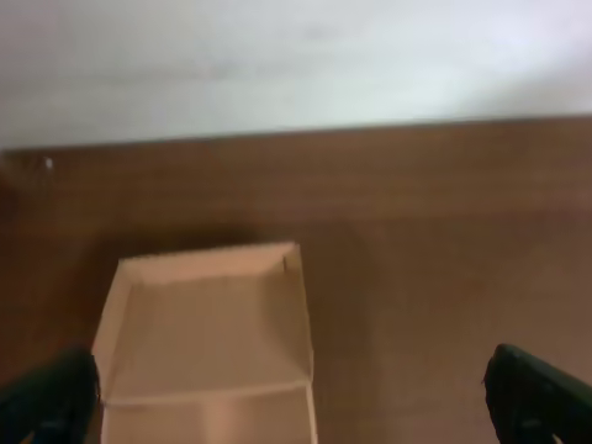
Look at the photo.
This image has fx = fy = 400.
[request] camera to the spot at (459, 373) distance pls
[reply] From where the picture was taken, the spot at (459, 373) is about 44.8 cm away.
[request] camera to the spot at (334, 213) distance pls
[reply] From where the picture was taken, the spot at (334, 213) is about 54.0 cm away.
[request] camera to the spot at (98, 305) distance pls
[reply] From where the picture was taken, the spot at (98, 305) is about 50.9 cm away.
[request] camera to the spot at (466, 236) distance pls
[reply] From where the picture was taken, the spot at (466, 236) is about 51.4 cm away.
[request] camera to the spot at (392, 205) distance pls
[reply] From where the picture was taken, the spot at (392, 205) is about 54.0 cm away.
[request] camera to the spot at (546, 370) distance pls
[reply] From where the picture was taken, the spot at (546, 370) is about 7.7 cm away.
